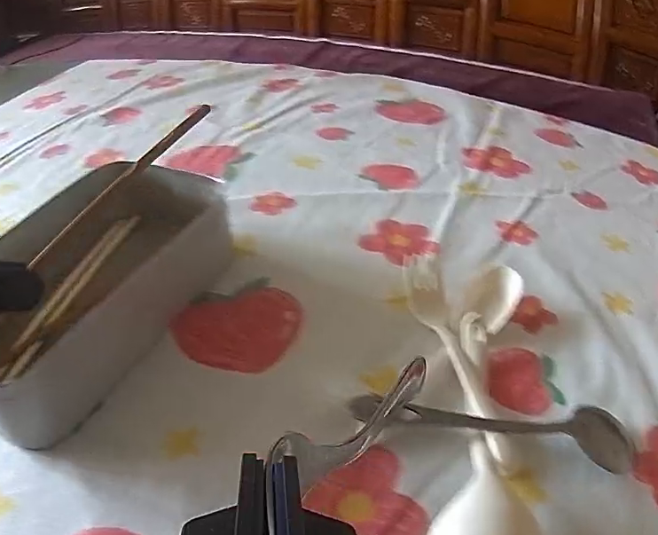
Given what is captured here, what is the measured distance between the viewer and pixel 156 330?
31.3 cm

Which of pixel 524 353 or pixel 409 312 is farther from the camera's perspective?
pixel 409 312

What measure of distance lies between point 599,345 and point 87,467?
0.310 m

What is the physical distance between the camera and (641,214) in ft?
1.485

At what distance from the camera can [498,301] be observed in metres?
0.328

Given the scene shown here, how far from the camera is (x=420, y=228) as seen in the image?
41.5cm

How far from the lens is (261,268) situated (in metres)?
0.373

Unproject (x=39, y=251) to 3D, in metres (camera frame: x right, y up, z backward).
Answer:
(-0.202, 0.016, -0.347)

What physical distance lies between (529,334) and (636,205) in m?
0.245

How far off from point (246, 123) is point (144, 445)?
1.324 feet

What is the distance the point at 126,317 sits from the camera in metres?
0.284

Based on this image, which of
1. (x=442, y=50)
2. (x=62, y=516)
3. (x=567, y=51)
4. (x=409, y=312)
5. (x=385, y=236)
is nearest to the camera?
(x=62, y=516)

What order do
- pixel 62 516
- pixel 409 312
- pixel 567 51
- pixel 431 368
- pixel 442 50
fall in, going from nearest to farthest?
pixel 62 516, pixel 431 368, pixel 409 312, pixel 567 51, pixel 442 50

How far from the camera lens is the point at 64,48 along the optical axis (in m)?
1.436

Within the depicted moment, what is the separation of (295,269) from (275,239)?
0.039 meters

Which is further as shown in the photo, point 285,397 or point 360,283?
point 360,283

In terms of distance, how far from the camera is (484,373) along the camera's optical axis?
29.5cm

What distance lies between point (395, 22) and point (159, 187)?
41.75 inches

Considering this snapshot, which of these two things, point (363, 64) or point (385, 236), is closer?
point (385, 236)

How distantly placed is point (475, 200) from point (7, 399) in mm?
379

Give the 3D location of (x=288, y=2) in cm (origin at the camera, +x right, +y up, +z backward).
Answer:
(-8.9, 71.0, -133.5)

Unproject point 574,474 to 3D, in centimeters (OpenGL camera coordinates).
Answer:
(12.8, -10.0, -24.6)

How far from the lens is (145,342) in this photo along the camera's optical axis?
0.305 metres
